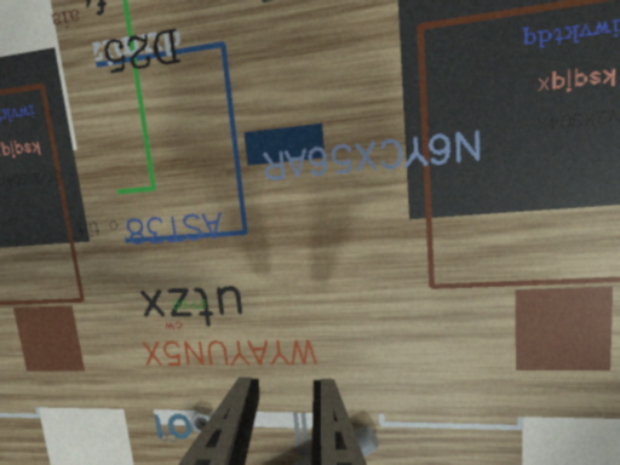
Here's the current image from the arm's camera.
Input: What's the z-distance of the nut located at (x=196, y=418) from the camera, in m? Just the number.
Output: 0.170
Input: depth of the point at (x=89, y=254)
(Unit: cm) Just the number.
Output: 16.9
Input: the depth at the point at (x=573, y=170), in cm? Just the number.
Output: 13.1
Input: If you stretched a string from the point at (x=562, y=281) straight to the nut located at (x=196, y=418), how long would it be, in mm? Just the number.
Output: 165
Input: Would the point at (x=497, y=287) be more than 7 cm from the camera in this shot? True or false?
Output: true
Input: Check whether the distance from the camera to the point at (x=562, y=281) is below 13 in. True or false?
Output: true
